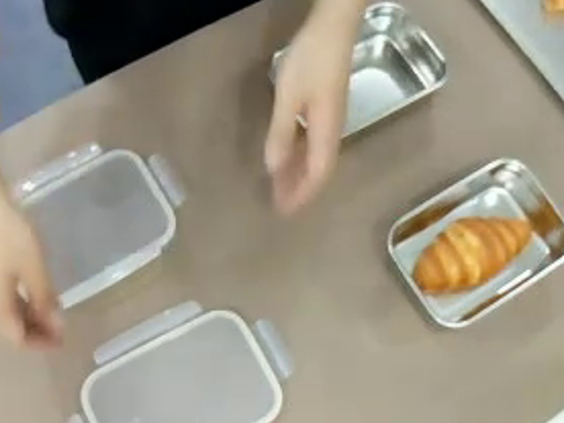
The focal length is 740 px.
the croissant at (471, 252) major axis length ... 11 centimeters
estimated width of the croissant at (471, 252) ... 7 centimeters
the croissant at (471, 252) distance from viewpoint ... 74 centimeters
